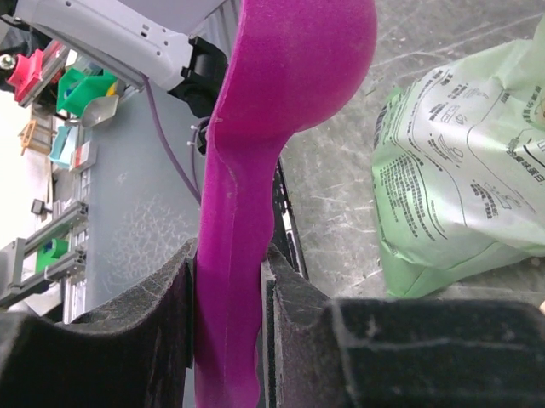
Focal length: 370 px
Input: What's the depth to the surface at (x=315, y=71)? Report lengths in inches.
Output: 4.1 inches
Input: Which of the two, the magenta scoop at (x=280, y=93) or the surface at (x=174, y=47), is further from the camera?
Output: The surface at (x=174, y=47)
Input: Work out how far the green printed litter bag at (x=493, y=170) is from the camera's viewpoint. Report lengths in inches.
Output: 9.6 inches
